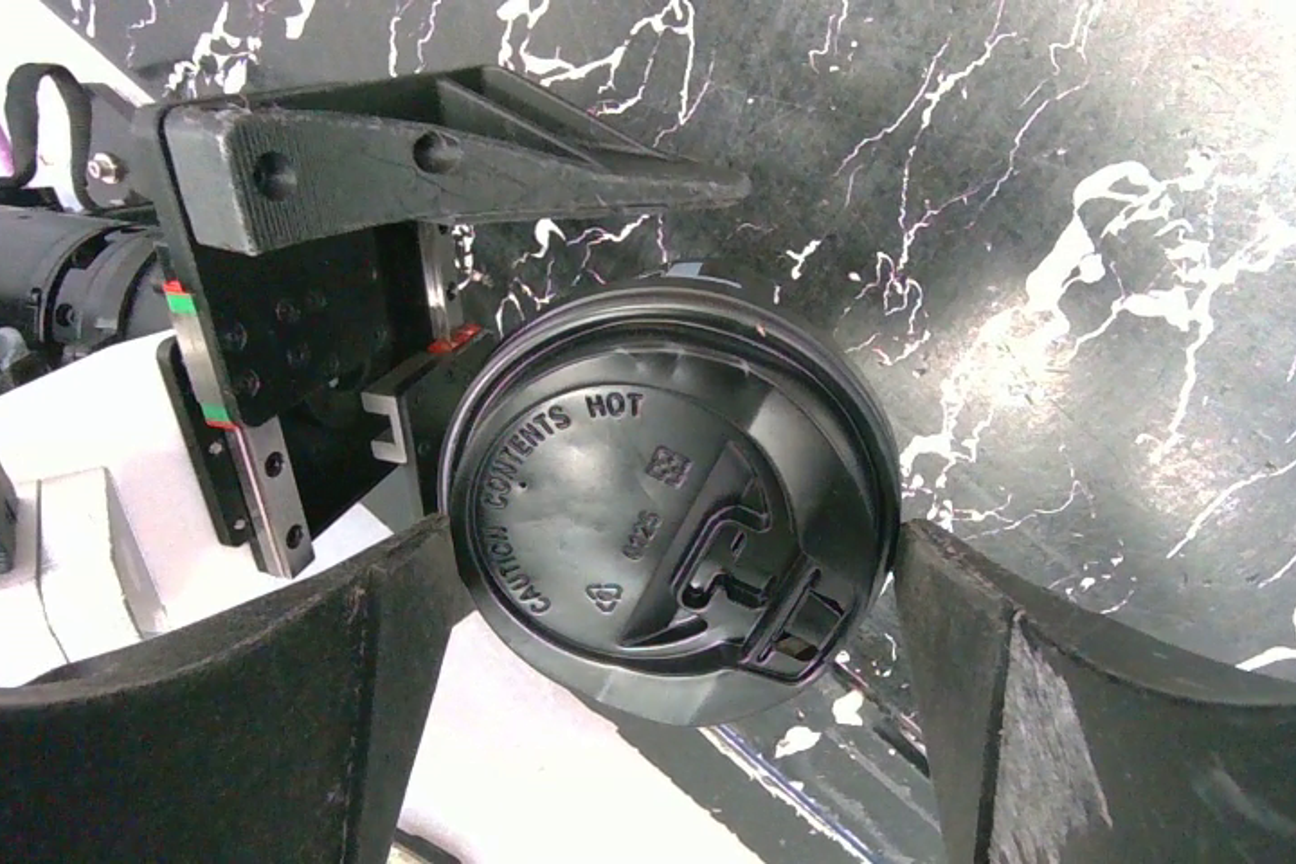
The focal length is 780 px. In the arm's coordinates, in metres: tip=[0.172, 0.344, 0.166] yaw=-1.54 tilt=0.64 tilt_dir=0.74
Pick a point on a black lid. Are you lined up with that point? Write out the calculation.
Black lid: at (668, 481)
Spot straight below the gripper: (674, 532)
Offset right in the image ≈ 0.003 m
Offset up in the image ≈ 0.014 m
Image right, in the arm's axes = (cos(yaw), sin(yaw)) = (cos(-1.54), sin(-1.54)) = (0.031, -1.000)
Image up, in the arm's axes = (-sin(yaw), cos(yaw)) = (1.000, 0.031)
Move = offset right · image right + offset up · image up = 0.003 · (0.031, -1.000) + 0.014 · (1.000, 0.031) = (0.014, -0.003) m
Target = tip + move = (0.172, 0.344) + (0.014, -0.003) = (0.186, 0.341) m
Distance to move = √(0.014² + (-0.003)²) = 0.014 m
Lined up (within 0.02 m)? 0.014 < 0.02, so yes
